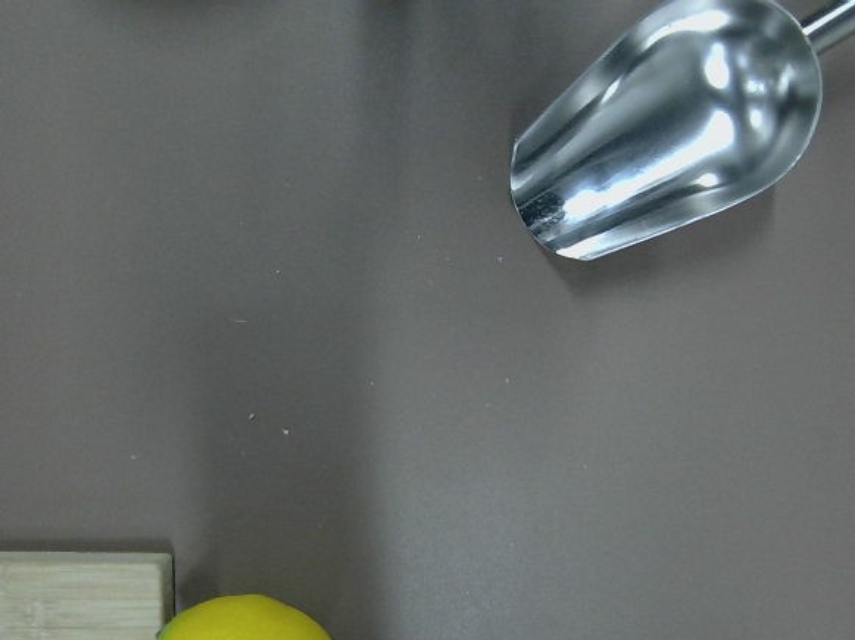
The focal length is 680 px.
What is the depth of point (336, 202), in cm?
34.8
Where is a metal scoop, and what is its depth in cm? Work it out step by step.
Location: (662, 124)
Edge pixels: (632, 28), (776, 183)
Apparent span = sqrt((776 - 632)^2 + (183 - 28)^2) = 212 px
True span ≈ 9.9 cm
Depth = focal length * true span / apparent span = 680 * 9.9 / 212 = 31.8 cm
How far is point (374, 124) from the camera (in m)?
0.35
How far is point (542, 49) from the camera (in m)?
0.35
